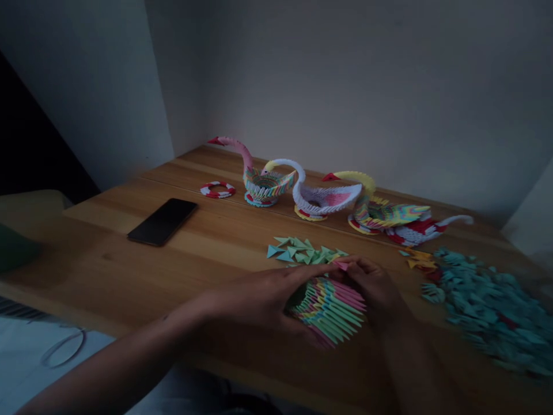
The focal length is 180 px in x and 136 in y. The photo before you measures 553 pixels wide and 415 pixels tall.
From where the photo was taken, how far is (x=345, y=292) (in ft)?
0.747

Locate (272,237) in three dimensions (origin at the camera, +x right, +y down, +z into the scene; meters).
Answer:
(-0.012, 0.096, 0.436)

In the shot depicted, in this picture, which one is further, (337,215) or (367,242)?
(337,215)

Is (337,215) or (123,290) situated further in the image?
(337,215)

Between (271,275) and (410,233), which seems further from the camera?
(410,233)

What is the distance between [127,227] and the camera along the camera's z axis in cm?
35.5

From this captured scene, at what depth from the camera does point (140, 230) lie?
1.171ft

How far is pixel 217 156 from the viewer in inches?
27.75

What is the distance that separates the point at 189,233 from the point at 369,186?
43.2 centimetres

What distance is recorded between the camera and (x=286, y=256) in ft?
1.285

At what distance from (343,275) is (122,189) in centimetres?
57.9

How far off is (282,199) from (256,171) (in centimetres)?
14.4

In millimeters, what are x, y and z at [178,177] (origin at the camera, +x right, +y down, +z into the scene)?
(-319, -128, 555)

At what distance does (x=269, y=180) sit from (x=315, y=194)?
14.5 cm

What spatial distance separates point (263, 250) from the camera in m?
0.398

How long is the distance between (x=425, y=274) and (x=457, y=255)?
15.0 cm

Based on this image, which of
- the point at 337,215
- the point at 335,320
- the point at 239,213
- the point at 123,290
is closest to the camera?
the point at 335,320

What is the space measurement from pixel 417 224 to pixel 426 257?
109mm

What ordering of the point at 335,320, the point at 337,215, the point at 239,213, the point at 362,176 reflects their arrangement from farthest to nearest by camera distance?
the point at 337,215 → the point at 239,213 → the point at 362,176 → the point at 335,320

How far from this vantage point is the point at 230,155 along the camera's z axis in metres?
0.727

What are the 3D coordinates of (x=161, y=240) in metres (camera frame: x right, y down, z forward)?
(-0.239, 0.090, 0.353)

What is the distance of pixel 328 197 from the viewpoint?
53.5cm

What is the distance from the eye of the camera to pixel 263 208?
517mm
